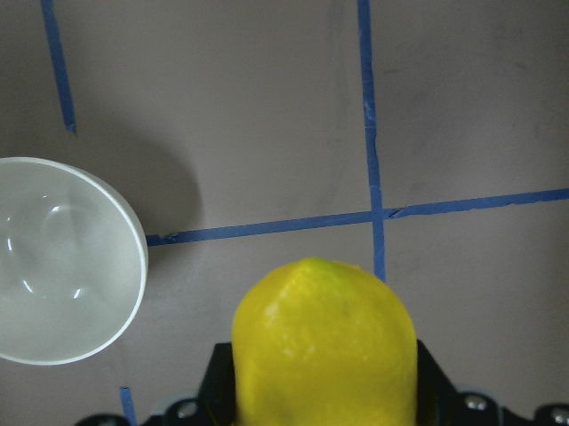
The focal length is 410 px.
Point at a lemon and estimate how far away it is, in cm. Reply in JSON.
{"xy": [324, 341], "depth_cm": 13.4}
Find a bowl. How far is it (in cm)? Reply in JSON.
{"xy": [74, 252], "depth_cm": 35.7}
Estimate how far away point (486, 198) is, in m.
0.368
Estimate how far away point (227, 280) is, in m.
0.371
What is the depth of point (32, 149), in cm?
33.6
